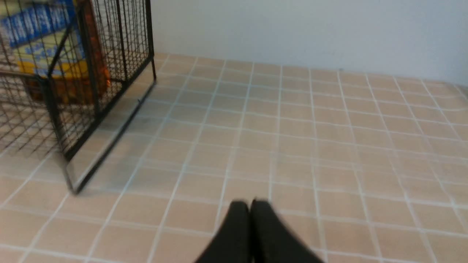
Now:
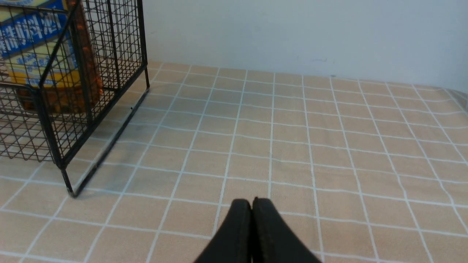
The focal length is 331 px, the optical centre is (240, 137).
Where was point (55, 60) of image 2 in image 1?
[63, 50]
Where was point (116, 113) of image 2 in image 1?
[122, 104]
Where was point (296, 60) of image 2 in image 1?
[303, 53]
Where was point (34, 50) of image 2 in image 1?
[42, 40]
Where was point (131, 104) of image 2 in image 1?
[138, 96]
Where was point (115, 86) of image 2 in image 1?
[122, 77]
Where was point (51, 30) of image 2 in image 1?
[59, 20]
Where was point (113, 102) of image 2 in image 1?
[120, 93]
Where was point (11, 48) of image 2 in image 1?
[19, 37]
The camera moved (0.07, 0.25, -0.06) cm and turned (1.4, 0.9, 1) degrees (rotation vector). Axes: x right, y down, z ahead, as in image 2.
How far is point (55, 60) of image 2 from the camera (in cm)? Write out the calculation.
Same point in image 1: (63, 50)
Lens distortion: small
Without the rotation = (63, 50) rotated by (-1.4, -0.9, -1) degrees = (56, 61)
Disparity in x = 56 - 55 = 1 px, too small to triangulate
Depth by eye ≈ 30.9 cm
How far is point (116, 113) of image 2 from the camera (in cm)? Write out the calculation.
Same point in image 1: (122, 104)
Lens distortion: small
Without the rotation = (122, 104) rotated by (-1.4, -0.9, -1) degrees = (116, 114)
Disparity in y = 114 - 113 = 1 px, too small to triangulate
Depth by eye ≈ 44.5 cm
